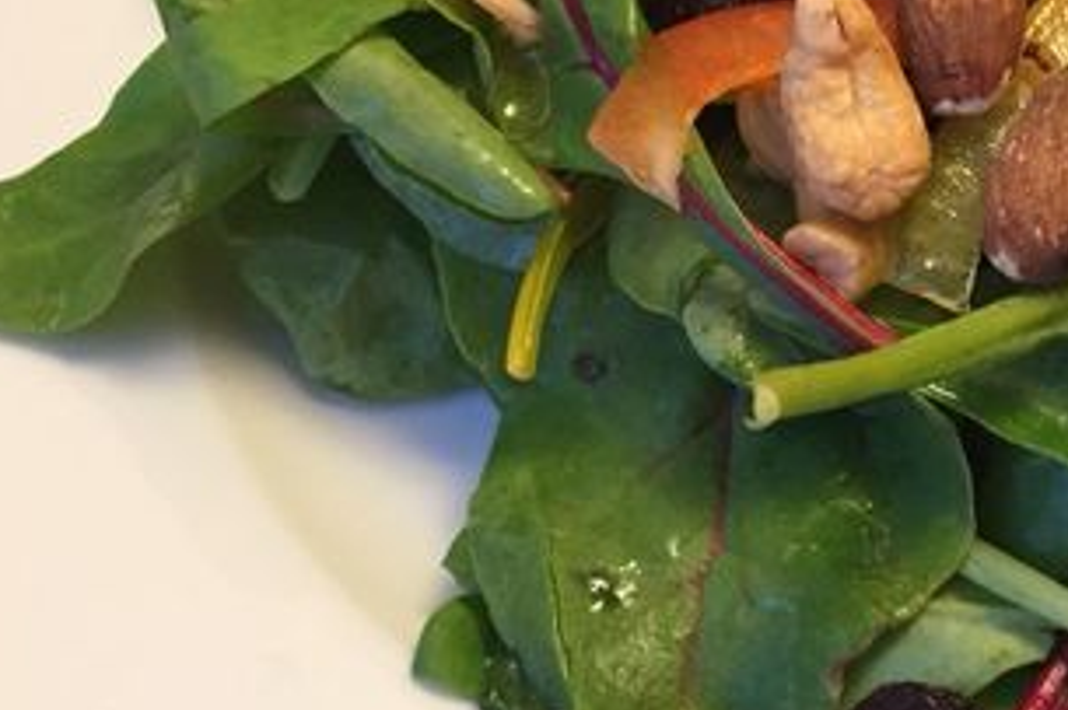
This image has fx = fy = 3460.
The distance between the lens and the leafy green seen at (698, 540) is 33.9 cm.
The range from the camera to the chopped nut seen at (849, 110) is 33.0 cm.
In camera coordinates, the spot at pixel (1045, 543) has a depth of 34.3 cm.
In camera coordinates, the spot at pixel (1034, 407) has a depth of 33.5 cm.
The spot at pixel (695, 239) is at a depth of 33.9 cm.
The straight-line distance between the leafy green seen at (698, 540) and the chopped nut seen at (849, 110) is 4.5 cm.
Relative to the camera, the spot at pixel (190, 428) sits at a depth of 34.5 cm.
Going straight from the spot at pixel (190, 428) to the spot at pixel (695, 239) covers 5.5 cm.
